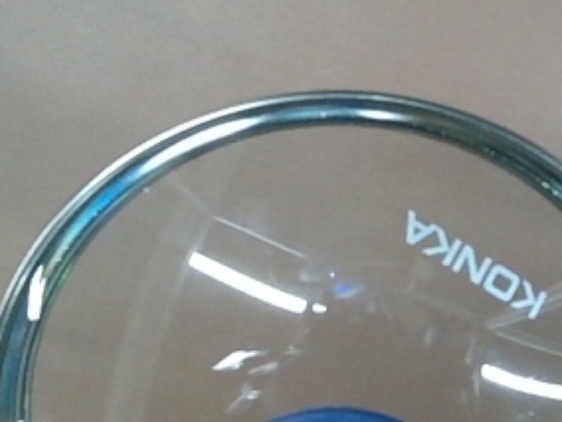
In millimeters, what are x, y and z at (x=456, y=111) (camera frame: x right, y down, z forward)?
(39, -22, 170)

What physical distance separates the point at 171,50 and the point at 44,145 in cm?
8.2

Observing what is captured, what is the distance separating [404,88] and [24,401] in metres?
0.26

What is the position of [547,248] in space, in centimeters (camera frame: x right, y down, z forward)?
(13.5, 1.9, 37.6)

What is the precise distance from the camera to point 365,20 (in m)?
0.39

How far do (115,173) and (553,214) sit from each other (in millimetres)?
266

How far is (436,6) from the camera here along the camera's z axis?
38.2cm

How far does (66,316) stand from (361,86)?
0.19m

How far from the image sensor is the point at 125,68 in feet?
1.31

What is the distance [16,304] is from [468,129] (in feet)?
0.36

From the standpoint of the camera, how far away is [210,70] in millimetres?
397

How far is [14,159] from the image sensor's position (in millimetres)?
414

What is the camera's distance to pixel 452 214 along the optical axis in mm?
374

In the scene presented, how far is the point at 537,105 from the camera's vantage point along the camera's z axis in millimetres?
387

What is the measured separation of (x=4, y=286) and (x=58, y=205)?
0.05 m

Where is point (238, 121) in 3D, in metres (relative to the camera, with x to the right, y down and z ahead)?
(-0.009, -0.019, 0.172)

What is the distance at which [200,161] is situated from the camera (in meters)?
0.38

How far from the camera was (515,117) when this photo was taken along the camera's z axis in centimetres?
39.0
